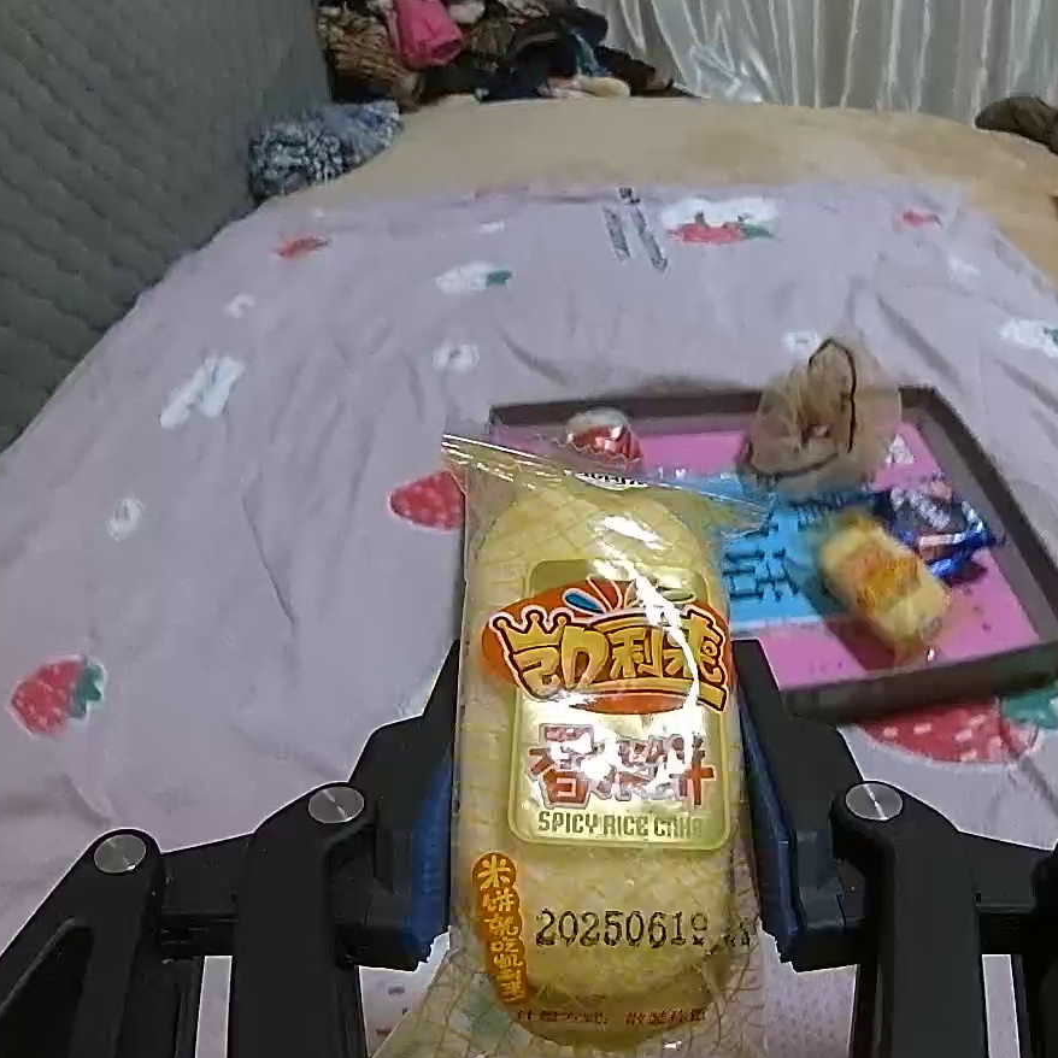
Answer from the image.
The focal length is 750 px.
False or true: from the camera, it is false that the yellow rice cake packet at (601, 729) is left of the beige scrunchie? false
A point further along the ray from the yellow rice cake packet at (601, 729) past the beige scrunchie lies on which side of the beige scrunchie, left or right? right
Applying a synthetic depth-of-field filter focused right near the lens, which would lose more detail, the beige scrunchie or the yellow rice cake packet at (601, 729)? the beige scrunchie
Suppose you skip the yellow rice cake packet at (601, 729) except when it is farther from the camera than the blue cookie packet at (939, 530). Do you skip the yellow rice cake packet at (601, 729)? yes
